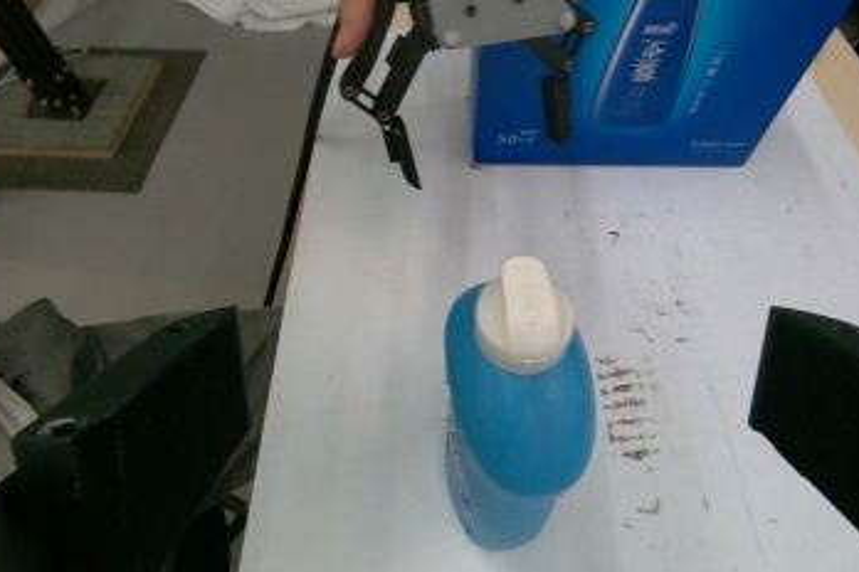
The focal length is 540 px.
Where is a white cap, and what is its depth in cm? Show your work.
Location: (527, 314)
Opposite edges: (489, 284), (561, 356)
Size in pixels = sqrt((561 - 489)^2 + (356 - 284)^2) = 102 px
True size ≈ 3.3 cm
Distance from the camera = focal length * true size / size in pixels = 540 * 3.3 / 102 = 17.5 cm
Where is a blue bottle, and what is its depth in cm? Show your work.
Location: (519, 449)
Opposite edges: (453, 404), (594, 401)
Size in pixels = sqrt((594 - 453)^2 + (404 - 401)^2) = 141 px
True size ≈ 4.9 cm
Distance from the camera = focal length * true size / size in pixels = 540 * 4.9 / 141 = 18.8 cm
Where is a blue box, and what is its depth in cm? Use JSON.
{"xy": [689, 65], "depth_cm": 39.6}
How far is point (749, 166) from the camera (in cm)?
48.2
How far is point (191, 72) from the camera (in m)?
1.58
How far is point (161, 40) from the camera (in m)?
1.66
